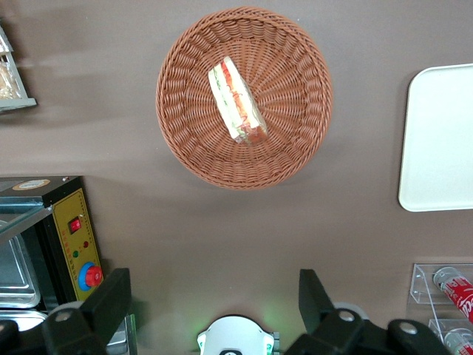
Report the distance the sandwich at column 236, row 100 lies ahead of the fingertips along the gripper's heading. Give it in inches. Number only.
11.6
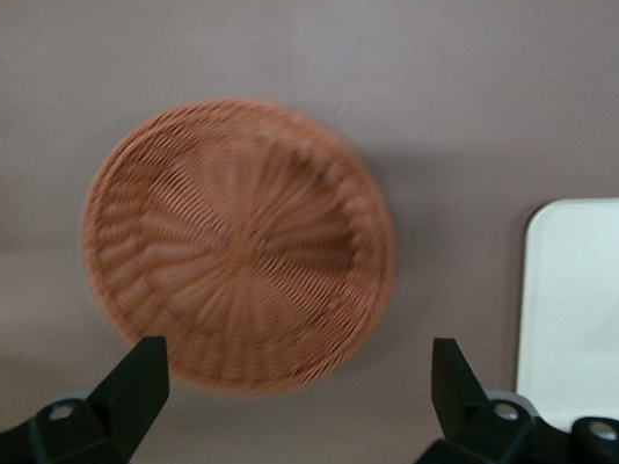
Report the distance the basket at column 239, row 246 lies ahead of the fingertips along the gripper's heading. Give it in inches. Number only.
11.9
